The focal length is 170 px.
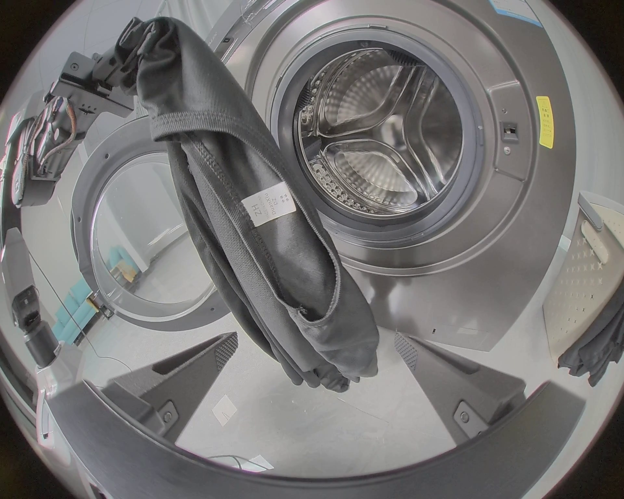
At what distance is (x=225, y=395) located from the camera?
39.5 centimetres

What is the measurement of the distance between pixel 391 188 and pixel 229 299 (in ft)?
1.69

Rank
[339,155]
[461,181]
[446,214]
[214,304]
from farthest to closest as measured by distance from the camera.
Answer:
[339,155] > [214,304] > [446,214] > [461,181]

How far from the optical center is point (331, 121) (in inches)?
18.15

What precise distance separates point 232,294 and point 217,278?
1.03 inches

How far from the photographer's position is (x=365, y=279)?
355 millimetres

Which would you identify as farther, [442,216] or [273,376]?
[273,376]

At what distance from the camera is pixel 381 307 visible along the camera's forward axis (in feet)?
1.24

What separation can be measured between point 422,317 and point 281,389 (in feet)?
1.36

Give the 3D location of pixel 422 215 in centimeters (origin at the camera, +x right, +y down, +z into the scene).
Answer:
(16.8, -5.1, 22.8)

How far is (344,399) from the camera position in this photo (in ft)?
1.06

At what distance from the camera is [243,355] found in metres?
0.51

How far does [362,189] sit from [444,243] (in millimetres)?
380

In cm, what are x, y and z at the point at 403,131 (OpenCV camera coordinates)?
(23.6, -30.6, 35.0)

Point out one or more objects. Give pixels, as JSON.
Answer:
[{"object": "garment", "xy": [260, 247]}]

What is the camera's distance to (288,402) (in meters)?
0.35

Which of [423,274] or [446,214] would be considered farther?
[423,274]

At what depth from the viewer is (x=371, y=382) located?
0.34 metres
